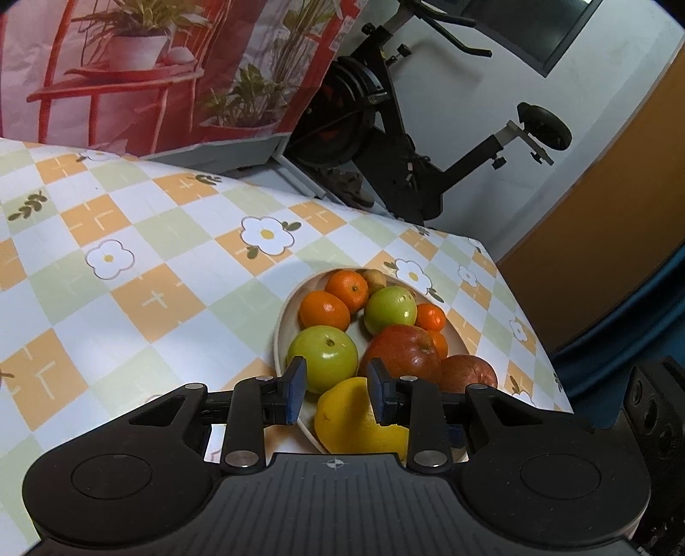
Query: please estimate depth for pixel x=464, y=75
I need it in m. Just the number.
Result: 1.014
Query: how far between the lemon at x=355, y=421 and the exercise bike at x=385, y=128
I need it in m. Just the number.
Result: 1.127
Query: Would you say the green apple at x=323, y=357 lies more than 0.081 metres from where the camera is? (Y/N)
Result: Y.
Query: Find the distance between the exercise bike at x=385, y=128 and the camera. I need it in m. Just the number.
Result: 1.058
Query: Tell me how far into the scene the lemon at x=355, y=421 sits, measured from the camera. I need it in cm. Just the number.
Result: 15.8
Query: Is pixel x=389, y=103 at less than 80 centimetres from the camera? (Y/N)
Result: N.
